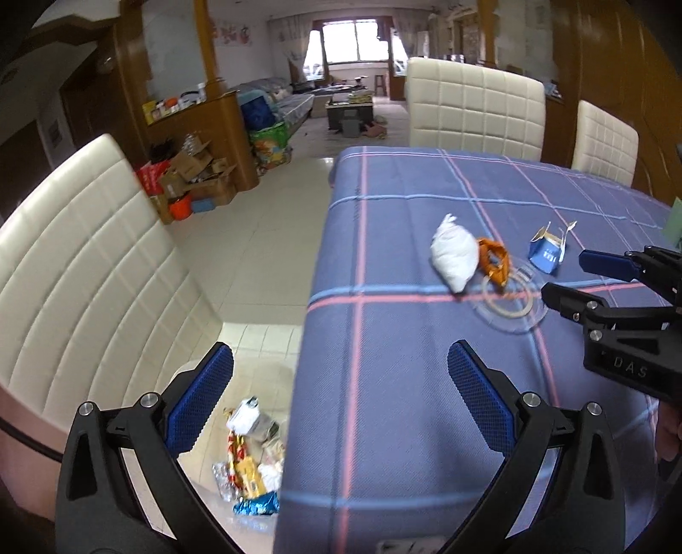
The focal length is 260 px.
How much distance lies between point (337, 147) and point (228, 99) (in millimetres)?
1346

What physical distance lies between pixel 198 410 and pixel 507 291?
253mm

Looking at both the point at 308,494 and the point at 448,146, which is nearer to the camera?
the point at 308,494

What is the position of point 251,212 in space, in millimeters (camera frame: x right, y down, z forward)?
(-654, -450, 1827)

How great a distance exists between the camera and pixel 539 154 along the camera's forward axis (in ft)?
1.70

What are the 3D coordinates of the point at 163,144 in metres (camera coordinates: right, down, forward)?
(-1.472, -1.075, 1.625)

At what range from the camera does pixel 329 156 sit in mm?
2447

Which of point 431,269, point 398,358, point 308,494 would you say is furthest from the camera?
point 431,269

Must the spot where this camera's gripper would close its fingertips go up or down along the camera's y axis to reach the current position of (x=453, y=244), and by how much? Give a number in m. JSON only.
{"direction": "up", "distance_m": 0.062}

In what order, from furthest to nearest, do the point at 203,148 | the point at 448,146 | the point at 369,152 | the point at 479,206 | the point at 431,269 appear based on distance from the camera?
1. the point at 203,148
2. the point at 448,146
3. the point at 369,152
4. the point at 479,206
5. the point at 431,269

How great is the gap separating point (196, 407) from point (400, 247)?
0.24 meters

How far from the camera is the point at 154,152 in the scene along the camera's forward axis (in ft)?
5.34

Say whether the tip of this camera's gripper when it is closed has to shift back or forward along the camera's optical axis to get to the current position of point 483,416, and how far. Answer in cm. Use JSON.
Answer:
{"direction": "back", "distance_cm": 5.9}

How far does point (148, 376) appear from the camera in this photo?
34.1 cm

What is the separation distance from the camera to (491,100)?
1.539 feet

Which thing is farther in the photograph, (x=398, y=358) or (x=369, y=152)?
(x=369, y=152)

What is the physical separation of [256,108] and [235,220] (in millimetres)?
1251

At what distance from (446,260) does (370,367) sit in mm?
116

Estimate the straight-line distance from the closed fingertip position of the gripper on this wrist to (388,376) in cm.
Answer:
6.8

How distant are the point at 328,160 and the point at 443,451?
2.54 meters

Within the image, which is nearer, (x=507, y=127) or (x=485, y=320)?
(x=485, y=320)

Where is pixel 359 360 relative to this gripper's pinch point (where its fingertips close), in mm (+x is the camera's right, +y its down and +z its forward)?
(14, 29, 56)

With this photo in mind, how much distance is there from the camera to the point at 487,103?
18.77 inches

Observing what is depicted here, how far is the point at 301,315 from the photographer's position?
3.852 feet

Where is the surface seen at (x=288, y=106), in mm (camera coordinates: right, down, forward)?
(-745, -2410, 3181)

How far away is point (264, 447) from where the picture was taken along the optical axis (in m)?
0.34

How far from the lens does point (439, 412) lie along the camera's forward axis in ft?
0.49
